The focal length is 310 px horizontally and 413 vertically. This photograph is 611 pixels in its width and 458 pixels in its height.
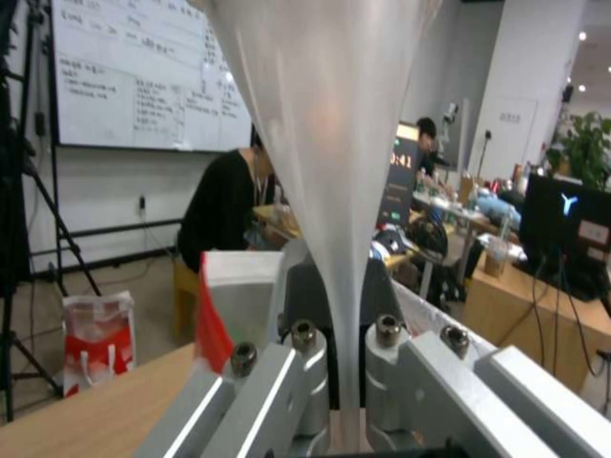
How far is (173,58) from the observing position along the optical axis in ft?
7.121

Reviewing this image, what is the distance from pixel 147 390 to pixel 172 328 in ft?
5.072

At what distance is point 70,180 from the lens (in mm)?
2080

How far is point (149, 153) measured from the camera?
2.400 m

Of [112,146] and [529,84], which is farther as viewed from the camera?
[529,84]

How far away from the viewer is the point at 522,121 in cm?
482.5

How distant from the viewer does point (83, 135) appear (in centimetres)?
188.2

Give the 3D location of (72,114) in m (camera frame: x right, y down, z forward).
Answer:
(-1.388, -0.521, 1.823)

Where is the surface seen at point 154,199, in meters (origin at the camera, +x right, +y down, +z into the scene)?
(-1.240, -0.198, 2.542)

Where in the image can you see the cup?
(331, 159)

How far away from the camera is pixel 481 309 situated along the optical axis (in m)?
1.322

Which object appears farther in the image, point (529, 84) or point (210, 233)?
point (529, 84)

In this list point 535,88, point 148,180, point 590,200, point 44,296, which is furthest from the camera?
point 535,88

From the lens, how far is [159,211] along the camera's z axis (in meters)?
2.594

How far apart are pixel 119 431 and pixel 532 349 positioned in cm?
141.5

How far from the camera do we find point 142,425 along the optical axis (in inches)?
20.19

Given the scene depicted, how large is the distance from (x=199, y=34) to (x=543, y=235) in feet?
7.679

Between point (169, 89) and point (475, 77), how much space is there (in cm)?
501.4
